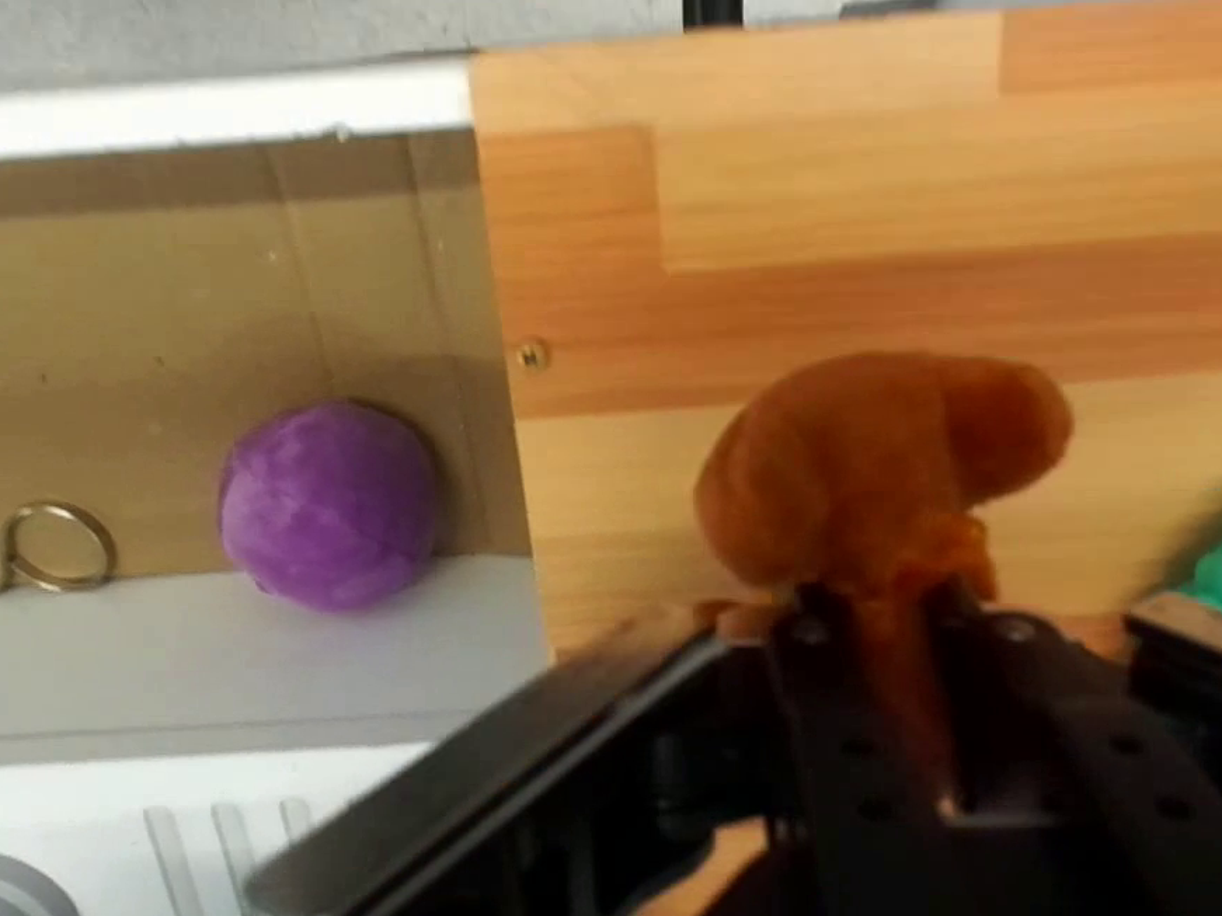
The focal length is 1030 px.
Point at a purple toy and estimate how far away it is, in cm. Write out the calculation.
Position in the image: (330, 504)
Opposite edges: (219, 507), (445, 507)
Span in the image = 445 - 219 = 226 px
Physical span ~ 6.8 cm
Depth = focal length * physical span / span in the image = 1030 * 6.8 / 226 = 31.0 cm
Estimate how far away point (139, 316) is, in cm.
32.2
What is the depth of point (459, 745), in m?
0.10
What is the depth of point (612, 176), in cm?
21.7
